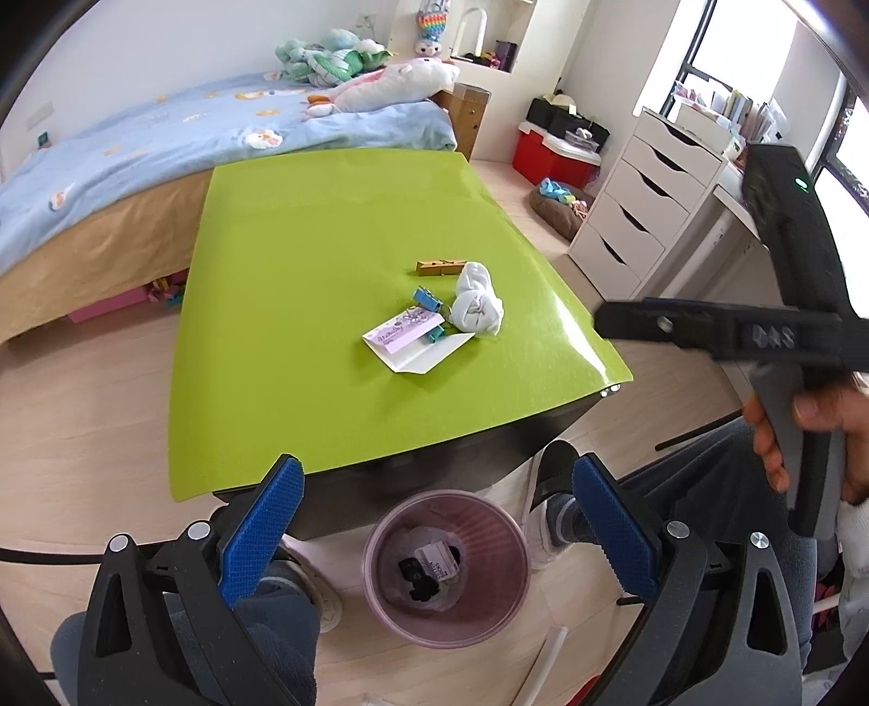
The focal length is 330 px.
Q1. What's farther from the viewpoint: the red box or the wooden clothespin?
A1. the red box

Q2. Is the breadth of the crumpled white tissue smaller than 30 millimetres?
A2. no

Q3. Tell me which of the pink bin and the green table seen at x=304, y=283 is more distant from the lens.
A3. the pink bin

